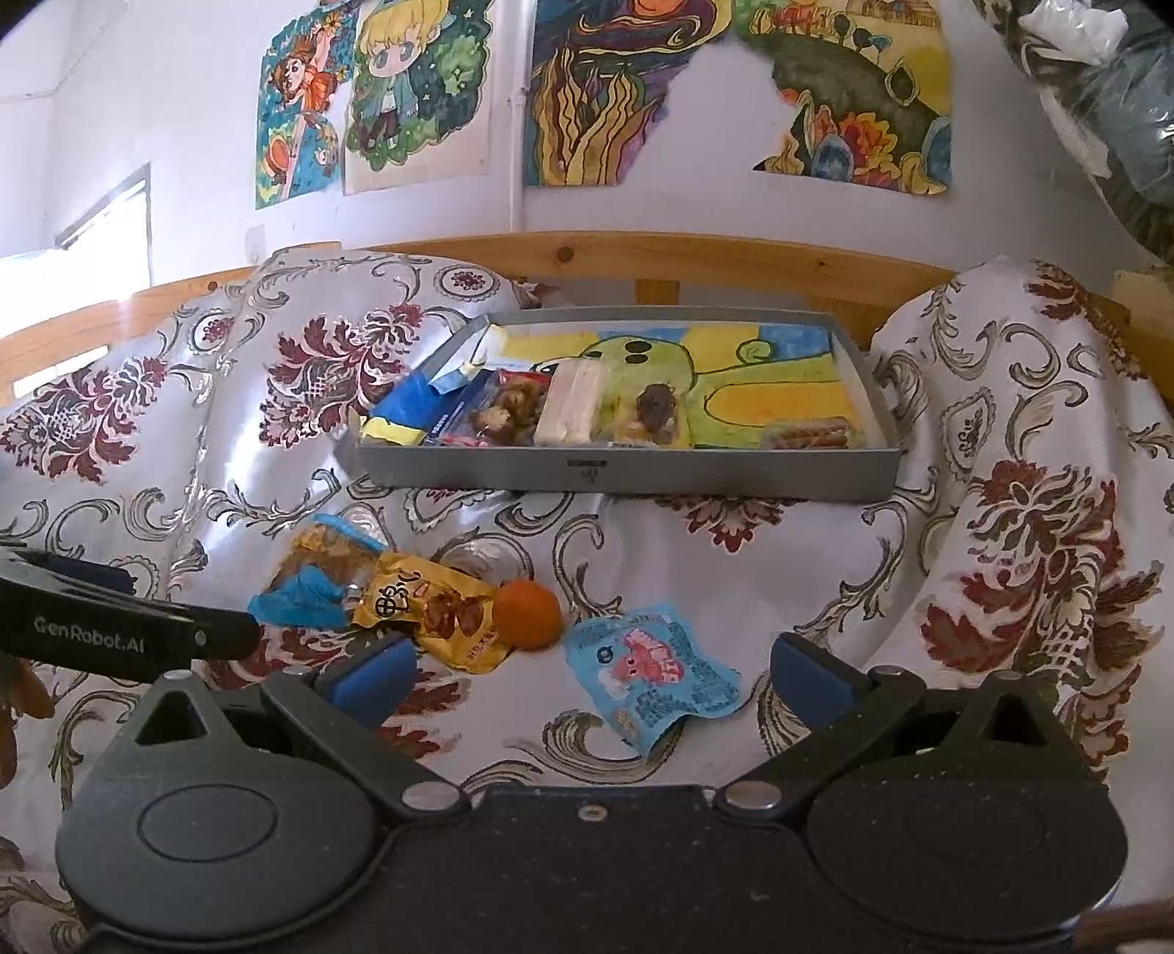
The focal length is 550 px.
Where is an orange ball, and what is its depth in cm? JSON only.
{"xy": [527, 613], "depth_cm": 27.2}
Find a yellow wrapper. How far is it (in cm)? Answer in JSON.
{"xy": [434, 609], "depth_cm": 28.9}
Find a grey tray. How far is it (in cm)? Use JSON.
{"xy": [624, 473], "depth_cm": 31.6}
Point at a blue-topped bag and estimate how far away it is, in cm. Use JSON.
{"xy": [322, 573], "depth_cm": 29.6}
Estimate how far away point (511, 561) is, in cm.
30.8
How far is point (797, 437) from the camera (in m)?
0.290
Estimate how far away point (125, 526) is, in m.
0.297
